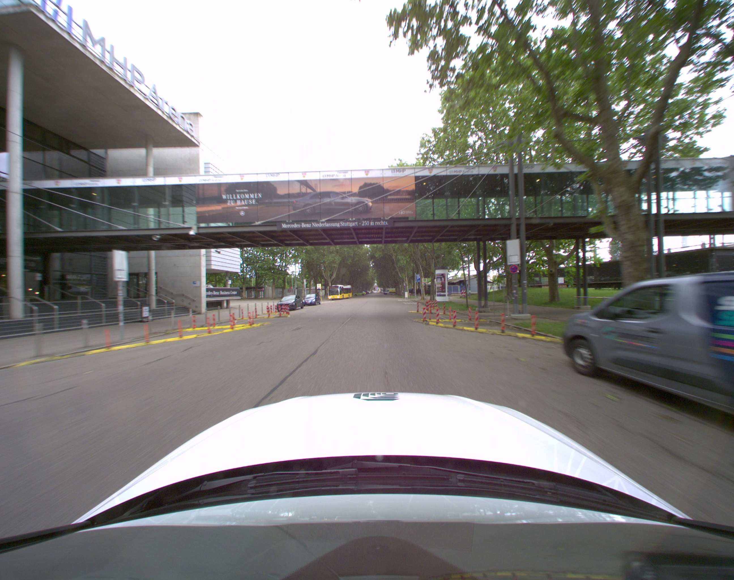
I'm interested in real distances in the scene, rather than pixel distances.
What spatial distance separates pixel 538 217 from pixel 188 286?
87.3 ft

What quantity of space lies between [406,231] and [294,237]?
6772 millimetres

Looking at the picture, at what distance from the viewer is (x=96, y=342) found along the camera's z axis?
36.1 ft

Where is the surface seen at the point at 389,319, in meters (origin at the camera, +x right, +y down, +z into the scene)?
(0.91, 1.63, 14.55)

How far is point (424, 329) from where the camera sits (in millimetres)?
10758

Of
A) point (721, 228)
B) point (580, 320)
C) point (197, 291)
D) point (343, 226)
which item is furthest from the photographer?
point (197, 291)

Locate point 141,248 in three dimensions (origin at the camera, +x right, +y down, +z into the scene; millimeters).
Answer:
(-16155, -2742, 19212)

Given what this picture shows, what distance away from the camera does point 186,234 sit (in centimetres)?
1559

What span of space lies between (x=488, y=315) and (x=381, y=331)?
8.97 metres

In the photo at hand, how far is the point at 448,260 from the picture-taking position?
204ft

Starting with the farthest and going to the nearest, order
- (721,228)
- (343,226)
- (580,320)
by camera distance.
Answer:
(721,228) > (343,226) > (580,320)

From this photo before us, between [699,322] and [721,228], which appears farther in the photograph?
[721,228]

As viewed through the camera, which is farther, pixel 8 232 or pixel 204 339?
pixel 8 232

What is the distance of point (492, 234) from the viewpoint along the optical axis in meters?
17.1

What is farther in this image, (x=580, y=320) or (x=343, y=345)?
(x=343, y=345)

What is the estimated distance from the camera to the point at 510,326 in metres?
11.5

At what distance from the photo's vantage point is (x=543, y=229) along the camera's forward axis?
55.3 feet

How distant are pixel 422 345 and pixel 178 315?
21760 millimetres

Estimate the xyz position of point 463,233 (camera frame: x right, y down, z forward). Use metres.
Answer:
(5.64, -3.33, 16.86)

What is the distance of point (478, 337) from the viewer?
29.6ft

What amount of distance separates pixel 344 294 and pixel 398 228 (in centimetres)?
4553

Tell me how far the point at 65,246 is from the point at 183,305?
27.5 feet

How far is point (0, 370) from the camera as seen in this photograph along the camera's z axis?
24.0 feet
